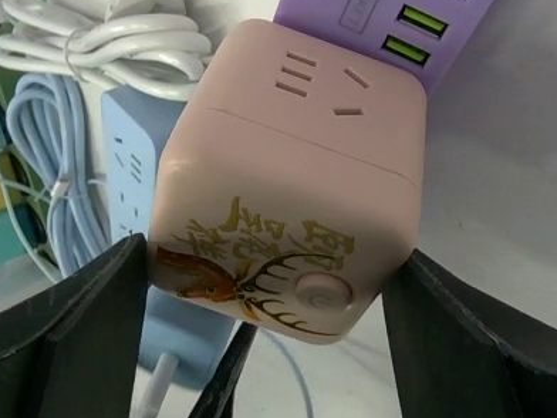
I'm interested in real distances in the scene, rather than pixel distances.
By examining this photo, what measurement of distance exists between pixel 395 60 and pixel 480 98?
4.3cm

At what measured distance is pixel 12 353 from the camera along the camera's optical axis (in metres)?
0.073

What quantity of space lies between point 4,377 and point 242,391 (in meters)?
0.328

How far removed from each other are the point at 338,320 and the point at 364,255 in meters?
0.025

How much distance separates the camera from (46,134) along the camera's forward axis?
1.283 ft

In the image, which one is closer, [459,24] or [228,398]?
[459,24]

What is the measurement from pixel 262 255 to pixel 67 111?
28.3 cm

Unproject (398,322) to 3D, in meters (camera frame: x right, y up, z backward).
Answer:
(0.028, -0.026, -0.132)

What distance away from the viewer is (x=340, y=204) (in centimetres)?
11.3

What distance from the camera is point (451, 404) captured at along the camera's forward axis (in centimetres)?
9.4

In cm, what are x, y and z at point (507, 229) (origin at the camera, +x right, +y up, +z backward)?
(7.6, -0.7, -18.6)

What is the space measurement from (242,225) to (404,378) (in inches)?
1.97

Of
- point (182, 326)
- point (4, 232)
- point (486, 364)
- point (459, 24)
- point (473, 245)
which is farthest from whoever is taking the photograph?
point (4, 232)

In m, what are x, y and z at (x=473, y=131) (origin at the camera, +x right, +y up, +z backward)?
(0.063, 0.025, -0.179)

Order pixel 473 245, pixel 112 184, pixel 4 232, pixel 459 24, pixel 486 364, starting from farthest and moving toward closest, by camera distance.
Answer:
pixel 4 232 > pixel 112 184 > pixel 473 245 > pixel 459 24 > pixel 486 364

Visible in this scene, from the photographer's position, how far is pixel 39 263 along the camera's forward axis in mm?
453

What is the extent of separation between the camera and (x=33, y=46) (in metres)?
0.300

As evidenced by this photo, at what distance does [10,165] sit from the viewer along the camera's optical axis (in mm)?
424

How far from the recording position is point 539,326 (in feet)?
0.290

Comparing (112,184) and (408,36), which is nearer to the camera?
(408,36)

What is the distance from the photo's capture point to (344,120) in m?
0.126

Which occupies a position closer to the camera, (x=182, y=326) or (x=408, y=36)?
(x=408, y=36)
